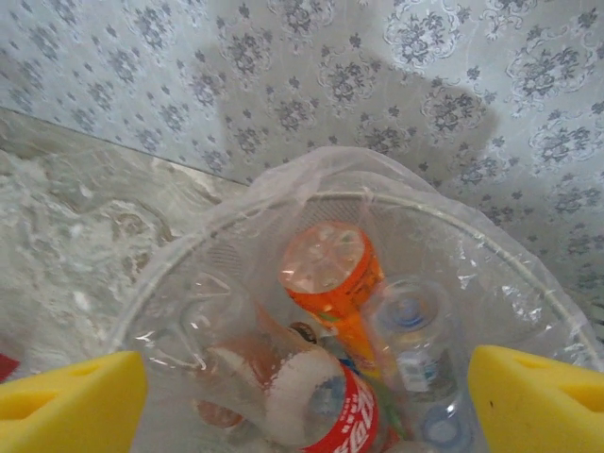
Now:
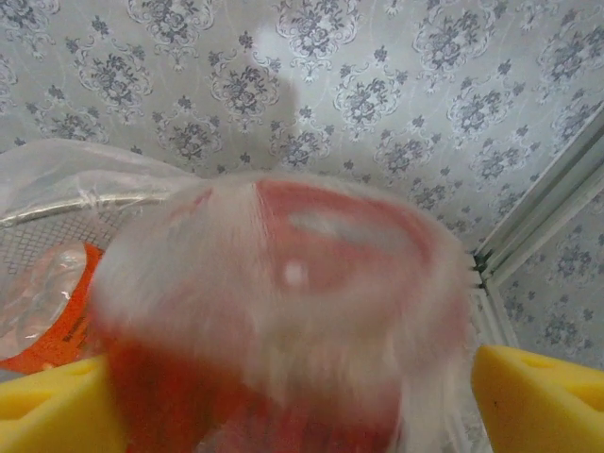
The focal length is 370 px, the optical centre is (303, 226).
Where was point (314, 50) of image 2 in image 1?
[533, 92]
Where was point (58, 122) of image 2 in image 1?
[284, 104]
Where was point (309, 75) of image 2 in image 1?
[517, 112]
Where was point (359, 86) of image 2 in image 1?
[562, 130]
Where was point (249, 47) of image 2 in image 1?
[473, 79]
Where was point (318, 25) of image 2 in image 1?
[548, 72]
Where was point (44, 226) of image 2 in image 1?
[331, 206]
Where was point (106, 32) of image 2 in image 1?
[357, 46]
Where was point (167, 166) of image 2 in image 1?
[423, 182]
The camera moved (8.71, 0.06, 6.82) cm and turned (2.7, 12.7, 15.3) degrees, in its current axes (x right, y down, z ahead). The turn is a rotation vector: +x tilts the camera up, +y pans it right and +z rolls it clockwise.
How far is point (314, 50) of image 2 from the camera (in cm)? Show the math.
In image 1: (533, 92)
Lens distortion: small
Corrected for the turn = (533, 92) rotated by (-2.7, -12.7, -15.3) degrees = (395, 83)
Disparity in x = 395 − 314 = 81 px
Pixels from centre = 395 − 303 = 92 px
Depth = (focal length × move right − pixels from centre × move ahead) ÷ disparity = (370 × 8.71 − 92 × 6.82) ÷ 81 = (3222.7 − 627.44) ÷ 81 = 2595.26 ÷ 81 = 32.0 cm
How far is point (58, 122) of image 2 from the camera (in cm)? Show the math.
In image 1: (284, 104)
Lens distortion: small
Corrected for the turn = (284, 104) rotated by (-2.7, -12.7, -15.3) degrees = (170, 138)
Disparity in x = 170 − 58 = 112 px
Pixels from centre = 170 − 303 = -133 px
Depth = (focal length × move right − pixels from centre × move ahead) ÷ disparity = (370 × 8.71 − (-133) × 6.82) ÷ 112 = (3222.7 − (-907.06)) ÷ 112 = 4129.76 ÷ 112 = 36.9 cm
